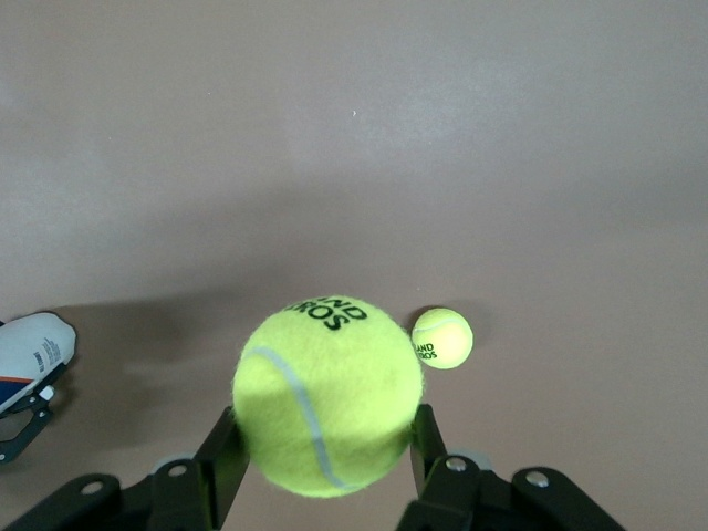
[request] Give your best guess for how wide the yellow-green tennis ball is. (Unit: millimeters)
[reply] 61 mm
